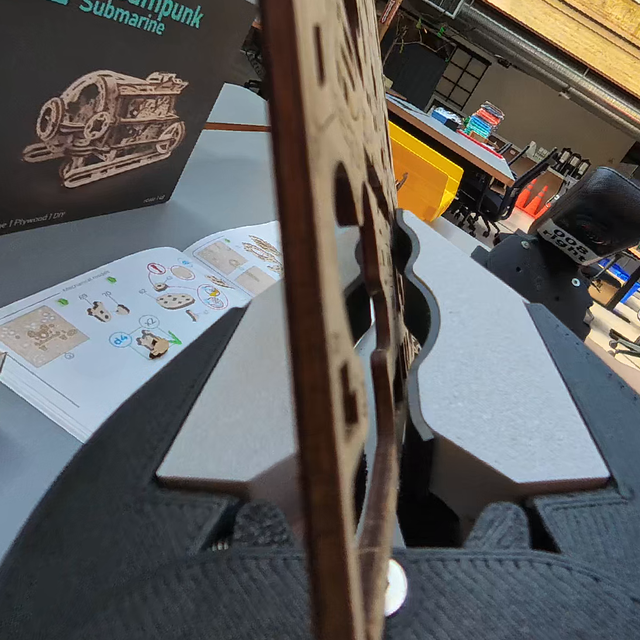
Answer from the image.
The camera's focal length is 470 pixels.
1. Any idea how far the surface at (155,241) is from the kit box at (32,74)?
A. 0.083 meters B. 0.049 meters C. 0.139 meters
C
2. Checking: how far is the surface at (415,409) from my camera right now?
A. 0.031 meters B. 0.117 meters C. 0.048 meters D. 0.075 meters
D
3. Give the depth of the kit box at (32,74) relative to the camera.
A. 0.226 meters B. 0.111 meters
A
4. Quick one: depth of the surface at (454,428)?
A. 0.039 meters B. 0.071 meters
B
